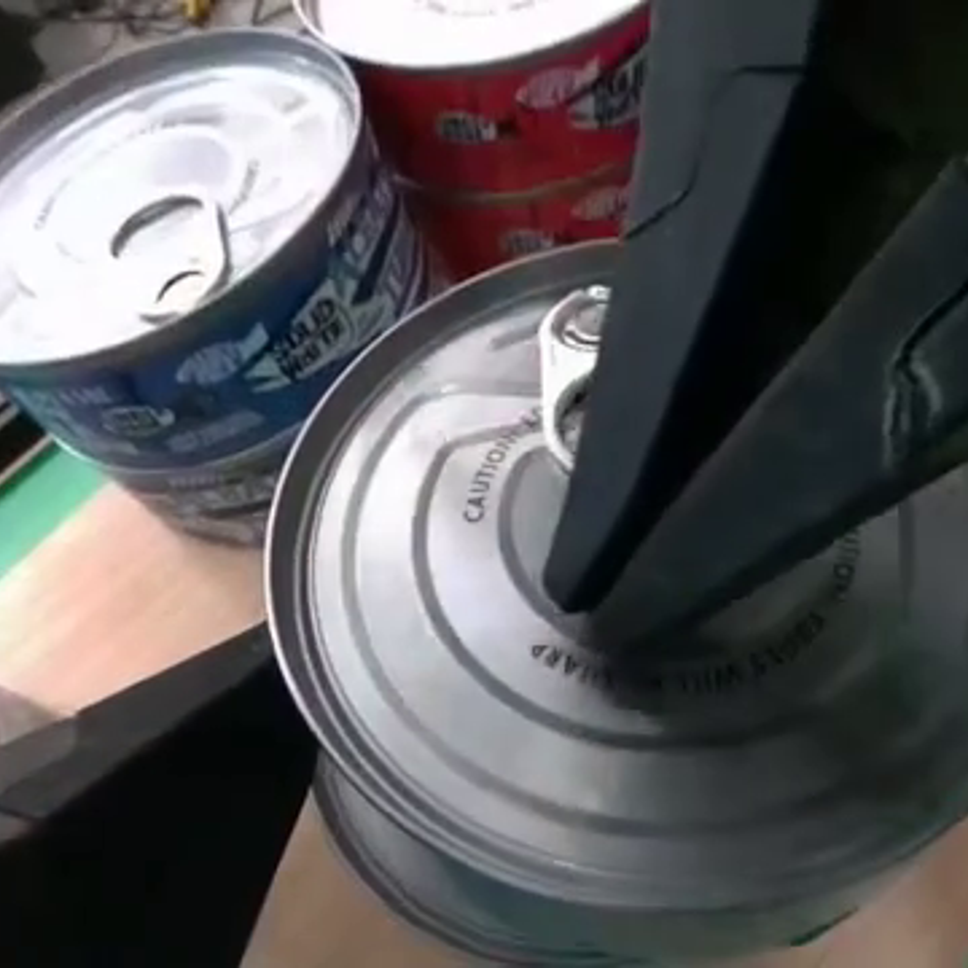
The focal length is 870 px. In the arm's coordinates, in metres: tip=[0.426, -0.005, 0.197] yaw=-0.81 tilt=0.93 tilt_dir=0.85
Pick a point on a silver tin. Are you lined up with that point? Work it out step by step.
Silver tin: at (684, 633)
Spot straight below the gripper: (663, 643)
Gap right in the image ≈ 0.002 m
Gap up in the image ≈ -0.012 m
Image right, in the arm's axes = (cos(yaw), sin(yaw)) = (cos(-0.81), sin(-0.81)) = (0.689, -0.724)
Image up, in the arm's axes = (-sin(yaw), cos(yaw)) = (0.724, 0.689)
Move = gap right × image right + gap up × image up = 0.002 × (0.689, -0.724) + (-0.012) × (0.724, 0.689) = (-0.007, -0.010) m
Goal = tip + move = (0.426, -0.005) + (-0.007, -0.010) = (0.419, -0.015) m
Length of the move = √((-0.007)² + (-0.010)²) = 0.012 m
Lined up (within 0.02 m)? 0.012 < 0.02, so yes
